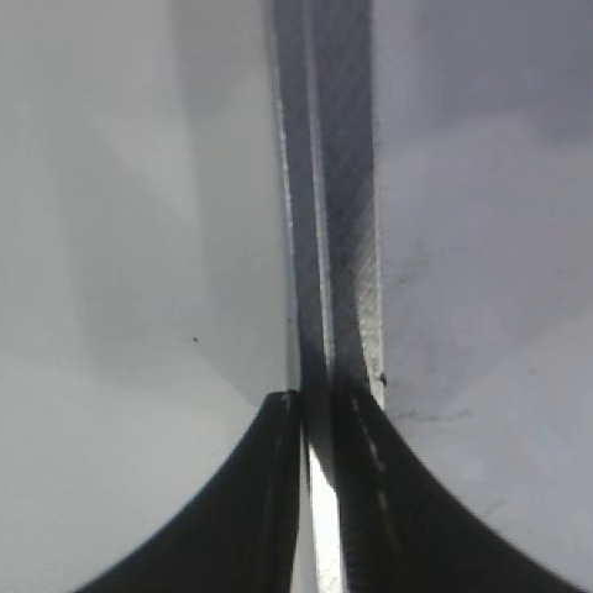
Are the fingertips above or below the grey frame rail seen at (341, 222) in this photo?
Below
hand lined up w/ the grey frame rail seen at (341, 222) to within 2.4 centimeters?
No
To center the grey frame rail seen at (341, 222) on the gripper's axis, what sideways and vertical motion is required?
3 millimeters to the right, then 46 millimeters up
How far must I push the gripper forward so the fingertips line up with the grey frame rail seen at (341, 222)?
7 millimeters
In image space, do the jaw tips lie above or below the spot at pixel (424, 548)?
Above
